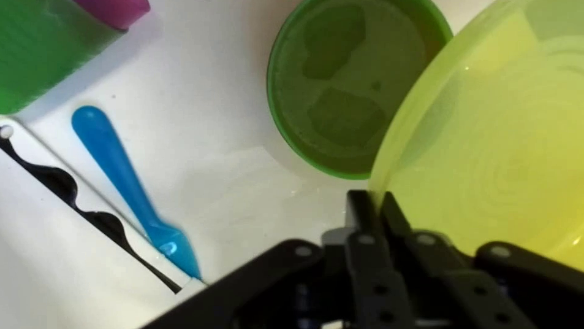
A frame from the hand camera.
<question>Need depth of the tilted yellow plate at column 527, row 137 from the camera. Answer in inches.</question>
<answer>About 7.7 inches</answer>
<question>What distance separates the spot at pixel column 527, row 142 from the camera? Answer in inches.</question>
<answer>About 7.7 inches</answer>
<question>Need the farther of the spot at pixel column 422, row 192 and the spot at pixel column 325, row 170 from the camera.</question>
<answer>The spot at pixel column 325, row 170</answer>
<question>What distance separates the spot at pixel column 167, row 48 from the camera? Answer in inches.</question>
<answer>About 11.4 inches</answer>
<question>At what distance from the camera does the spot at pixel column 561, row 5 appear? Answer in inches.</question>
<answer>About 6.3 inches</answer>
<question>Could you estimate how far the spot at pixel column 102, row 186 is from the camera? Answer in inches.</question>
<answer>About 12.0 inches</answer>
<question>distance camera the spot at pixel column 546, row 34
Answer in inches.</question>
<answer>About 6.5 inches</answer>
